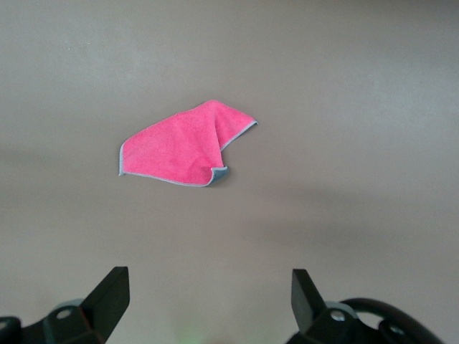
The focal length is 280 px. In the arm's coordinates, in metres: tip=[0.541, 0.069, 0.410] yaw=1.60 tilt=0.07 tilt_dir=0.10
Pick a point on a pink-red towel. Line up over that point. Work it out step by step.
Pink-red towel: at (177, 150)
Going straight down, the gripper lands at: (222, 165)
Gap right in the picture ≈ -0.091 m
Gap up in the picture ≈ 0.030 m
Picture right, in the arm's axes = (cos(yaw), sin(yaw)) = (cos(1.60), sin(1.60)) = (-0.029, 1.000)
Picture up, in the arm's axes = (-sin(yaw), cos(yaw)) = (-1.000, -0.029)
Move = gap right × picture right + gap up × picture up = -0.091 × (-0.029, 1.000) + 0.030 × (-1.000, -0.029) = (-0.027, -0.092) m
Target = tip + move = (0.541, 0.069) + (-0.027, -0.092) = (0.514, -0.023) m
Distance to move = √((-0.027)² + (-0.092)²) = 0.096 m
Already lined up (within 0.02 m)? 0.096 ≥ 0.02, so no
